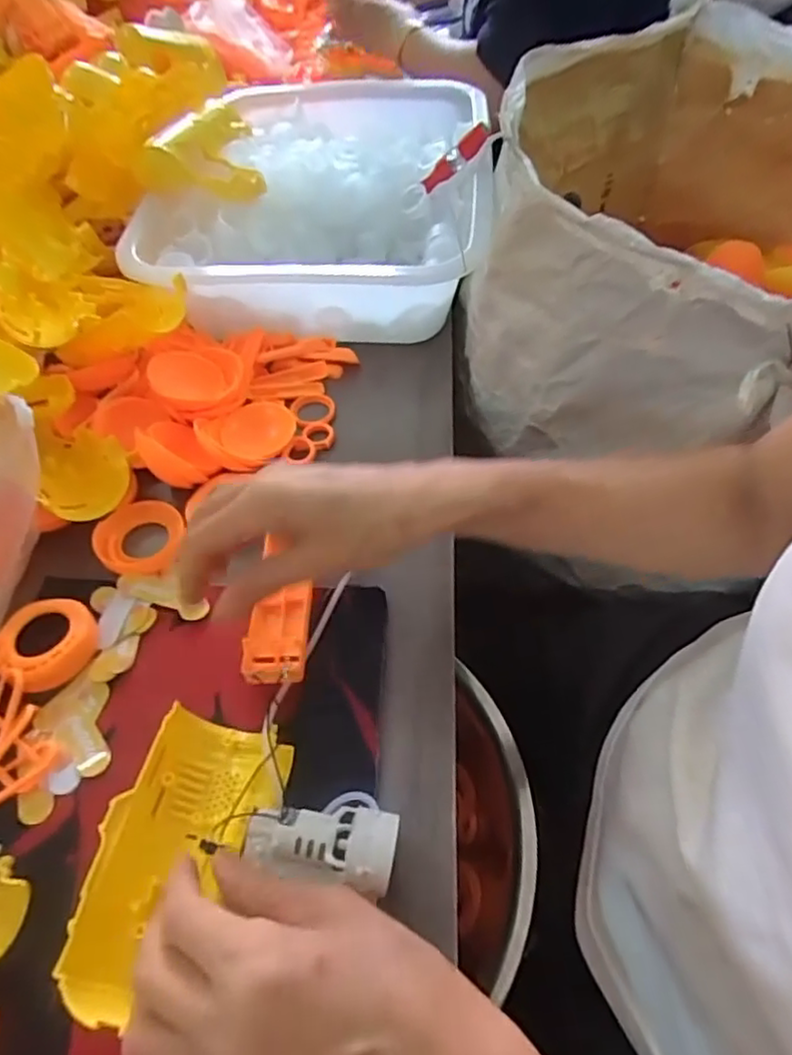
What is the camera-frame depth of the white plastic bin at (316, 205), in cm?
59.9
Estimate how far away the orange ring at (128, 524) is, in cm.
43.0
